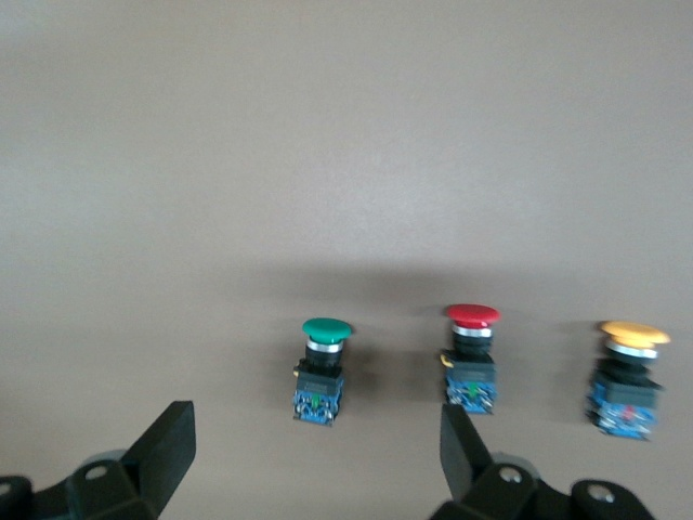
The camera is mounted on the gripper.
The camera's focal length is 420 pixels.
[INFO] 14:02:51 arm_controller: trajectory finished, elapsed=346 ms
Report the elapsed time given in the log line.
346 ms
Tell me how far into the scene the yellow-capped button at (627, 378) sits, measured from the camera. No need to be exact.
~12 inches
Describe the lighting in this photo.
The lighting is soft and fairly dim, with blurry shadows around the objects.
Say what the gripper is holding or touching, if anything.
Nothing
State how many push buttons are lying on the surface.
There are three push buttons.
